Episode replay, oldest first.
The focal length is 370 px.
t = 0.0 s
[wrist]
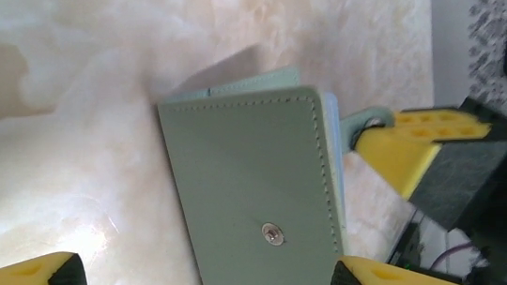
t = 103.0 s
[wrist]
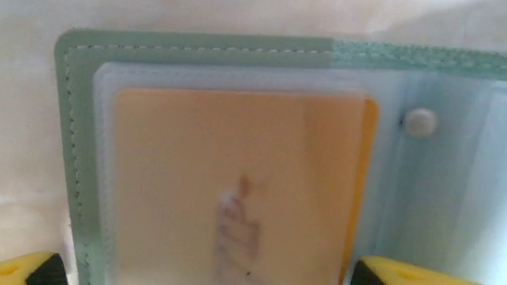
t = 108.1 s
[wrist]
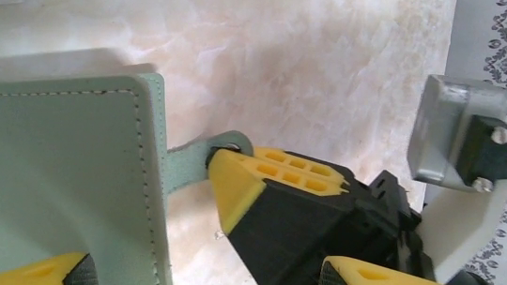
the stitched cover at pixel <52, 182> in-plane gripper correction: 4.2 centimeters to the left / 1.8 centimeters up
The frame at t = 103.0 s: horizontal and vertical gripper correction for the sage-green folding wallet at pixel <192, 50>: 0.4 centimeters to the left / 5.3 centimeters up
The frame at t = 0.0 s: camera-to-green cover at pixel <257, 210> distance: 13.9 centimeters
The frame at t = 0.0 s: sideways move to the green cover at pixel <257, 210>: 1.9 centimeters to the right
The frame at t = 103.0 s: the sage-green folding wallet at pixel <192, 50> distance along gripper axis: 1.4 centimeters
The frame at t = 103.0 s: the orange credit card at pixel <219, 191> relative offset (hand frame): 0.3 centimeters to the right / 2.1 centimeters up / 0.6 centimeters forward
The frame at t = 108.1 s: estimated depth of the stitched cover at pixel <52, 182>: 9.9 centimeters
